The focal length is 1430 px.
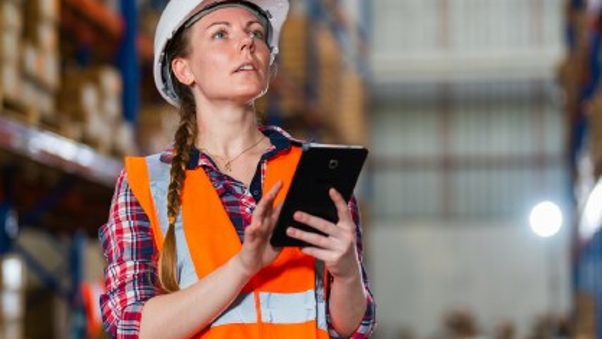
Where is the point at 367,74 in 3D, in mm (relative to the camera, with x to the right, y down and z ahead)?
(1200, -1723, 25826)

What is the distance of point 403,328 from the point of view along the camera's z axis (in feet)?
82.7

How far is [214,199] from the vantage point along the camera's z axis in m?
2.42

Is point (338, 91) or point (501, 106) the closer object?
point (338, 91)

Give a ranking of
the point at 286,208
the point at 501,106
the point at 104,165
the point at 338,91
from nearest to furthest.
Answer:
1. the point at 286,208
2. the point at 104,165
3. the point at 338,91
4. the point at 501,106

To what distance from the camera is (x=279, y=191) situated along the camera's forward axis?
2.39 metres

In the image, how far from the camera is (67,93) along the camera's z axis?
958 cm

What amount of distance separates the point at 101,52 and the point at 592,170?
5057 mm

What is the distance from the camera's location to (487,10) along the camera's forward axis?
26.7 m

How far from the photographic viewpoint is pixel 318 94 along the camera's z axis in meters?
20.1

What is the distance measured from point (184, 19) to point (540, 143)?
79.6 feet

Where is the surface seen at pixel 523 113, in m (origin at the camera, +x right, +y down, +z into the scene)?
(4.12, -1.04, 26.41)

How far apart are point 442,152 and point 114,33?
609 inches

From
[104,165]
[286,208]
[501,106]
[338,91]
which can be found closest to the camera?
[286,208]

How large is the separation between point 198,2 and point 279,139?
0.28 m

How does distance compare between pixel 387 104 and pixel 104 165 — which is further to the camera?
pixel 387 104

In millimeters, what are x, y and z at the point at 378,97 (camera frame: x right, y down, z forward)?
(1454, -1346, 26642)

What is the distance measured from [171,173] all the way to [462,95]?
24397 millimetres

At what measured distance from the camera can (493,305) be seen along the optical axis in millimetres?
25550

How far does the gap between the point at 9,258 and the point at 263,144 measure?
19.5ft

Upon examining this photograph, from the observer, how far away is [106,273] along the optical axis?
7.87 feet

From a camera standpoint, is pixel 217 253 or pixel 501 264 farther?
pixel 501 264

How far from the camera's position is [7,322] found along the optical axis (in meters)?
8.21
